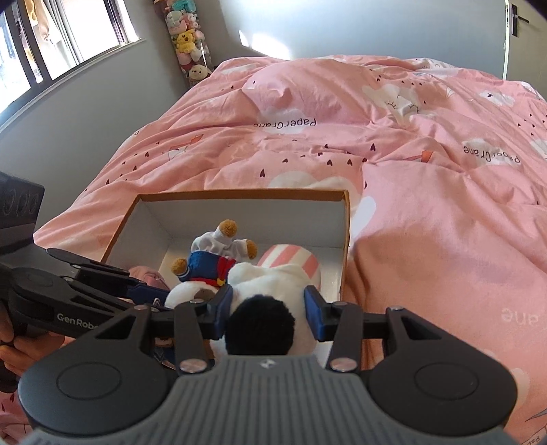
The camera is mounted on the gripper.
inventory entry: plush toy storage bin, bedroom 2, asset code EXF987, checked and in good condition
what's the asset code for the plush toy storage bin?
the asset code is EXF987.

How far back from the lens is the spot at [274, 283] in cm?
12.4

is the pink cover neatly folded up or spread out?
spread out and rumpled

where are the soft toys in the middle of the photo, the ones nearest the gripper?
they're in the open box on the bed.

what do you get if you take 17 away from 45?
taking 17 away from 45 leaves 28.

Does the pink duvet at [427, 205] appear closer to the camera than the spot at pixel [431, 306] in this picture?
no

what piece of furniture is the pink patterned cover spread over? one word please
bed

